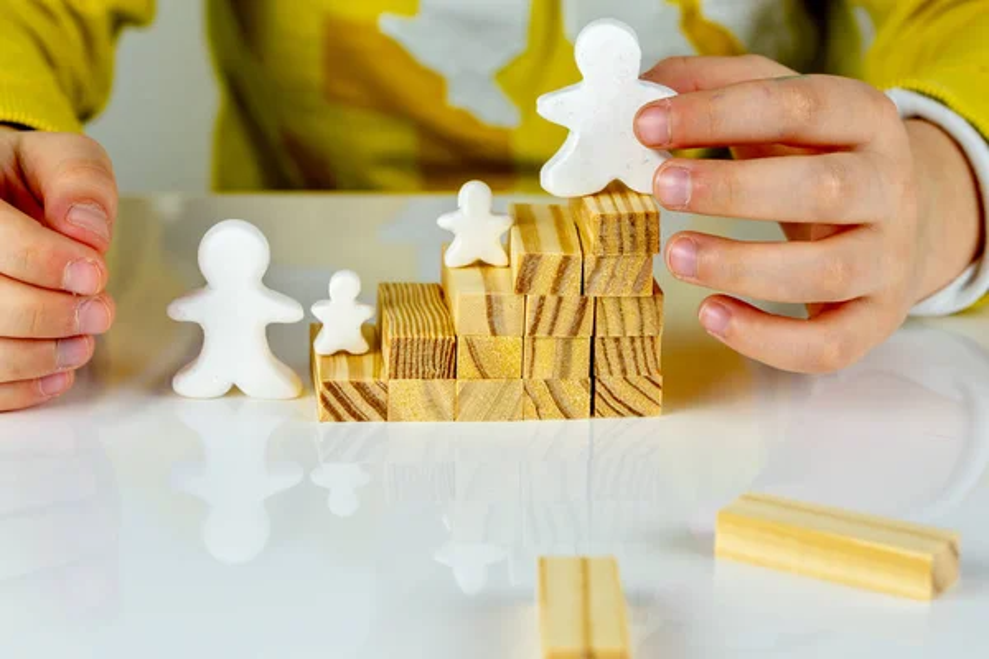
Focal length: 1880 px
1. Compute the depth of the loose wooden block on table at (839,546) in camera coordinates.
a. 54.7 inches b. 13.6 inches c. 27.3 inches
b
2. Quick check: how far is the spot at pixel (689,532) from the small white figure at (236,318)?
a. 5.1 inches b. 2.7 inches
a
3. How long would a straight line from the loose wooden block on table at (839,546) to the wooden block staircase at (518,327) be?
a. 12.1 inches b. 7.2 inches c. 2.5 inches d. 4.3 inches
d
4. Estimate how far from the lens the small white figure at (236,318) is.
a. 17.3 inches b. 6.7 inches c. 27.9 inches d. 10.7 inches
a
